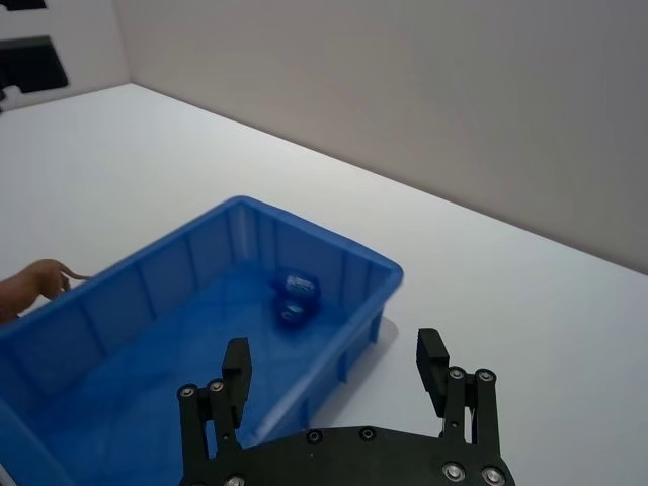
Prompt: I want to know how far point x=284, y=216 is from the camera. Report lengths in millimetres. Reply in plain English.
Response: The estimated depth of point x=284, y=216 from the camera is 356 mm.

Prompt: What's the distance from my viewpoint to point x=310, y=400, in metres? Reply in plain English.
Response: Along the camera's viewing axis, point x=310, y=400 is 0.260 m out.

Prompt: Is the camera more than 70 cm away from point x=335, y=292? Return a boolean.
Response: False

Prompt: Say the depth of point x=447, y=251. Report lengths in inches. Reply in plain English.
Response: The distance between the lens and point x=447, y=251 is 17.3 in.

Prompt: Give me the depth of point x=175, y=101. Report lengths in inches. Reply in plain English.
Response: From the lens, point x=175, y=101 is about 29.7 in away.

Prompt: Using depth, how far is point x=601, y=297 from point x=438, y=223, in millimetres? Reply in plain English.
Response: distance from point x=601, y=297 to point x=438, y=223 is roughly 181 mm

